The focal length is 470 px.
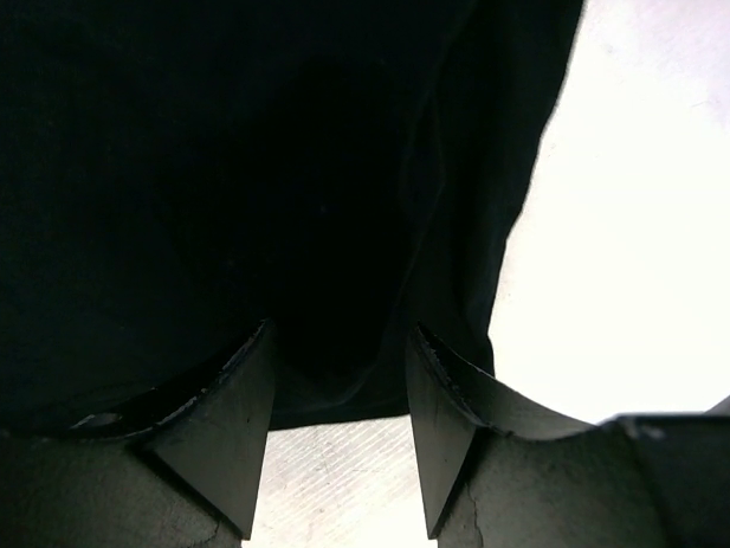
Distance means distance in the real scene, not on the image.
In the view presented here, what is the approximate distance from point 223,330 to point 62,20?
0.101 metres

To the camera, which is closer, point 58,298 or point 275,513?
point 58,298

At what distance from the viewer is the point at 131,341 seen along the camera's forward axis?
0.158 m

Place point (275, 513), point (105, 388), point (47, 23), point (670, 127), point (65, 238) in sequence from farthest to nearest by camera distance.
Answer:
1. point (275, 513)
2. point (670, 127)
3. point (105, 388)
4. point (65, 238)
5. point (47, 23)

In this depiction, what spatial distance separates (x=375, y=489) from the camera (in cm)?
21.9

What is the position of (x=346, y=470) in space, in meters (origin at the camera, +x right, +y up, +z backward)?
(-0.009, -0.088, -0.209)

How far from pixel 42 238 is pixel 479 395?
13.4 centimetres

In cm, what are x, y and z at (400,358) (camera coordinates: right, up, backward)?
(1.4, -3.4, -18.8)

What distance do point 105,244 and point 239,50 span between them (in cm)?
7.2

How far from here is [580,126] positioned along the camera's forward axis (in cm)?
17.3

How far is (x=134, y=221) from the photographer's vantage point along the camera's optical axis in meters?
0.144

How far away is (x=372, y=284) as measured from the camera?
17.0 centimetres

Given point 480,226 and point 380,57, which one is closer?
point 380,57

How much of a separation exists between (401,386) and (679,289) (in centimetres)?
14.5

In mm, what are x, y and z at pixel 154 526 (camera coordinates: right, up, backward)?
(-29, -35, -64)

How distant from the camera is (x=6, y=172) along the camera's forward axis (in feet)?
0.421

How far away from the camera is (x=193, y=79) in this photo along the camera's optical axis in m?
0.133

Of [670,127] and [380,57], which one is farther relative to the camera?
[670,127]

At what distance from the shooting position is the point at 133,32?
12.5 cm

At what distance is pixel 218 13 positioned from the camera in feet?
0.418

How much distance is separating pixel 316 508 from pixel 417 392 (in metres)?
0.126

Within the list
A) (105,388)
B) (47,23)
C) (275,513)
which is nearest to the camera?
(47,23)

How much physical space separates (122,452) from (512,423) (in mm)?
54
